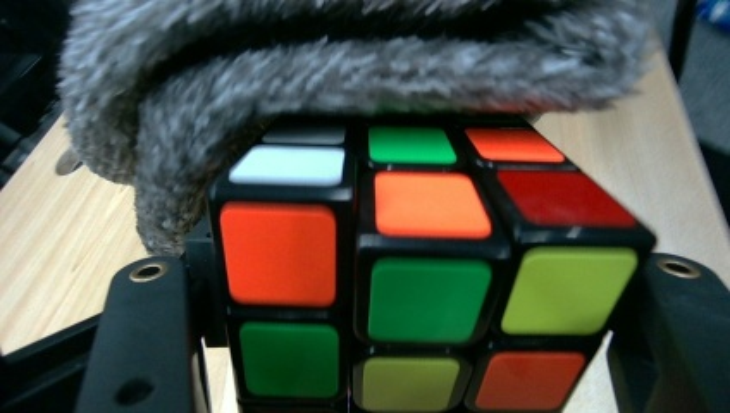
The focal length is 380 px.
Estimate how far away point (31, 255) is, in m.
0.319
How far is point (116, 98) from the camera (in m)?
0.085
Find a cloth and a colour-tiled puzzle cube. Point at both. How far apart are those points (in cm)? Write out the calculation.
Cloth: at (345, 59), depth ≈ 8.1 cm
Colour-tiled puzzle cube: at (422, 291), depth ≈ 5.8 cm
Offset in the image plane ≈ 4.7 cm
Depth offset = 8.1 - 5.8 = 2.3 cm
Distance = √(offset in the image plane² + depth offset²) = √(4.7² + 2.3²) = 5.2 cm
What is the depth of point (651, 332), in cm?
6.1
